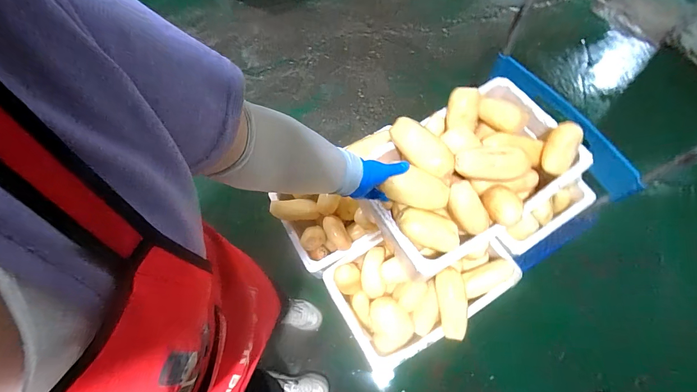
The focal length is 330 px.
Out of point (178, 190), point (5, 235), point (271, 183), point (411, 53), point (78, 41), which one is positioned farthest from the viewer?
point (411, 53)

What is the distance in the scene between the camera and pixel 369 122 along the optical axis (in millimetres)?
1538

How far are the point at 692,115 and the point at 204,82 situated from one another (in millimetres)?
2353

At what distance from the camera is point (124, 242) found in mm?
189

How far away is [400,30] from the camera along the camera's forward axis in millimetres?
1678

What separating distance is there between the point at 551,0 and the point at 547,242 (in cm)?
143.4

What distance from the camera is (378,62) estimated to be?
1680mm

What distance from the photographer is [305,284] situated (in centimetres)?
124.6

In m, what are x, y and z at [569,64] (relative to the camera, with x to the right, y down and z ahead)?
(1.066, -0.631, 1.577)

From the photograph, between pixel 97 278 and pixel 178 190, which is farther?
pixel 178 190

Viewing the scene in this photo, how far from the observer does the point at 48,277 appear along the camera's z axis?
165 millimetres

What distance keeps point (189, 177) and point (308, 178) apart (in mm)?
199

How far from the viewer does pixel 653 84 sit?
1741 mm

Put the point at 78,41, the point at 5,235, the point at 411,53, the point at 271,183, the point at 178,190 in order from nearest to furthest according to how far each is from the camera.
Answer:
the point at 5,235 < the point at 78,41 < the point at 178,190 < the point at 271,183 < the point at 411,53

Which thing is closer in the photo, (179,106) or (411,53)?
(179,106)

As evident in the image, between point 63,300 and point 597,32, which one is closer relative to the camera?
point 63,300

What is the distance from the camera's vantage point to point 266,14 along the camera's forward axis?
1783 mm

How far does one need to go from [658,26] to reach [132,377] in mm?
2426

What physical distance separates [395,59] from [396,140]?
1112 millimetres

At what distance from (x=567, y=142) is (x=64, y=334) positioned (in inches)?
32.67

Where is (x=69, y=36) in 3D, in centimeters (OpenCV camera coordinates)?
(-14.2, -8.1, 16.6)

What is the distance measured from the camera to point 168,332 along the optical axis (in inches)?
8.59

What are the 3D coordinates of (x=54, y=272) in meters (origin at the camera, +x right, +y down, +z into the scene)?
(-0.149, 0.039, 0.166)
